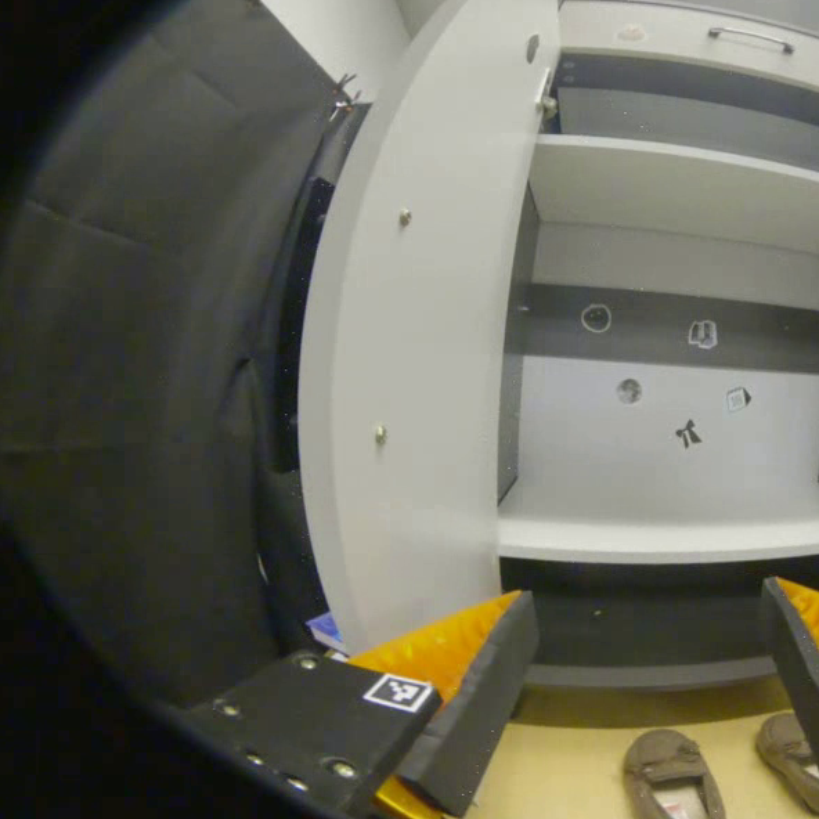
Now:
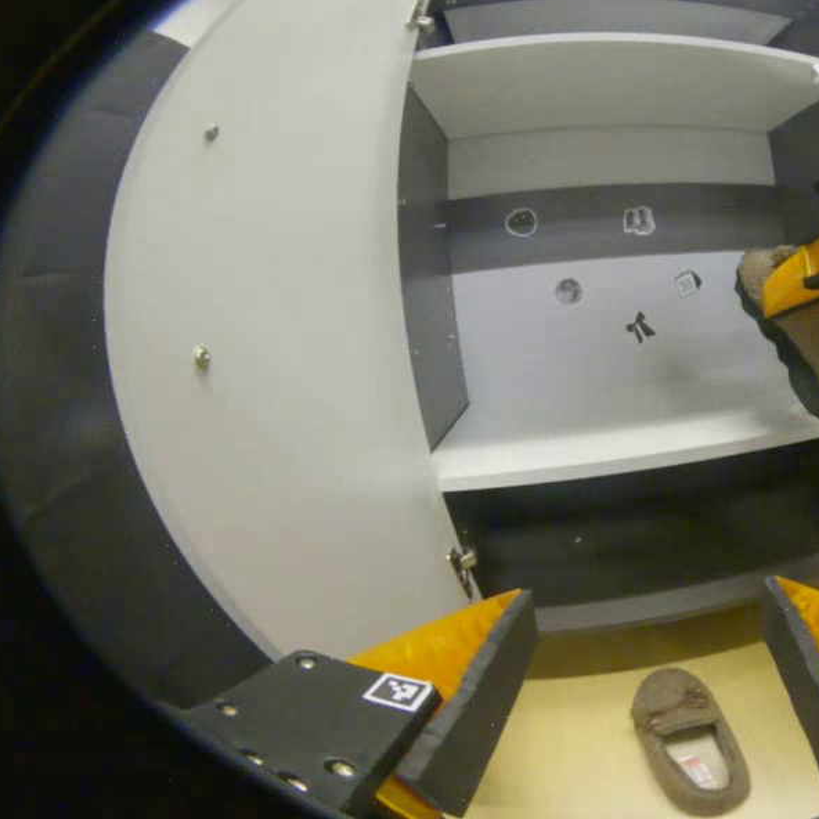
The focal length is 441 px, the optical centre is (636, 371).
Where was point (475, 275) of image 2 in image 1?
[545, 361]
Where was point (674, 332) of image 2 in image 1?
[718, 443]
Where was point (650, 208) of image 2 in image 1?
[715, 323]
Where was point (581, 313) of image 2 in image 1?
[637, 413]
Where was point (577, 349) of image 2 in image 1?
[627, 442]
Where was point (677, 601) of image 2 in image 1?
[684, 680]
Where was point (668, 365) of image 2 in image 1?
[708, 473]
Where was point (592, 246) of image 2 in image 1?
[657, 352]
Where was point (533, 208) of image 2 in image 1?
[609, 306]
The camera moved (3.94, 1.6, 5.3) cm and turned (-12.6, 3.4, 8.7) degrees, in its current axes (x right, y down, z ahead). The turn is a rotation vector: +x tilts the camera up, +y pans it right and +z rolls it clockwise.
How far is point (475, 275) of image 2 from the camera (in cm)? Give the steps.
Match in image 1: (545, 361)
Lens distortion: too large to triangulate
Depth ≈ 59.6 cm
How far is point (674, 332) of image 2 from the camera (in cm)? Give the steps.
Match in image 1: (718, 443)
Lens distortion: too large to triangulate
Depth ≈ 66.1 cm
